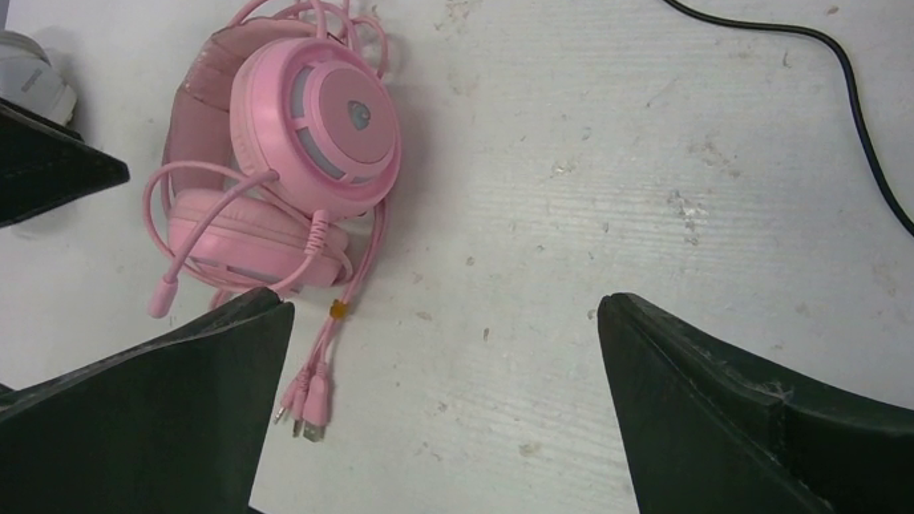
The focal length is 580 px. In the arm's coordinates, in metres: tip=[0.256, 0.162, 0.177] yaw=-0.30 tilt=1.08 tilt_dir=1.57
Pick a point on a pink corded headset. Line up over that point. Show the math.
Pink corded headset: at (282, 109)
Going straight down, the gripper lands at: (605, 302)
Offset right in the picture ≈ -0.128 m
Offset up in the picture ≈ 0.092 m
Picture right, in the arm's axes = (cos(yaw), sin(yaw)) = (cos(-0.30), sin(-0.30)) = (0.955, -0.296)
Picture up, in the arm's axes = (-sin(yaw), cos(yaw)) = (0.296, 0.955)
Move = offset right * picture right + offset up * picture up = -0.128 * (0.955, -0.296) + 0.092 * (0.296, 0.955) = (-0.095, 0.126) m
Target = tip + move = (0.256, 0.162) + (-0.095, 0.126) = (0.161, 0.288) m
Distance to move = sqrt((-0.095)^2 + 0.126^2) = 0.158 m
Lined up before moving (within 0.02 m)? 0.158 >= 0.02, so no
